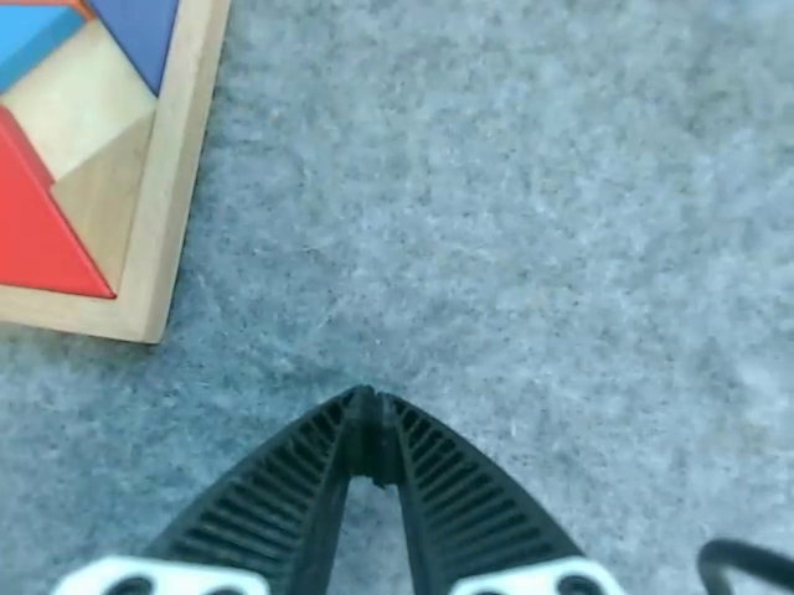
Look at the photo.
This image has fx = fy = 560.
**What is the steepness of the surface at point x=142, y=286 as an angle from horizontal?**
1 deg

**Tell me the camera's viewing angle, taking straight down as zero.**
11 deg

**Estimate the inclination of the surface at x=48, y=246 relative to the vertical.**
86 deg

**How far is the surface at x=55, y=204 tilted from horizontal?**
12 deg

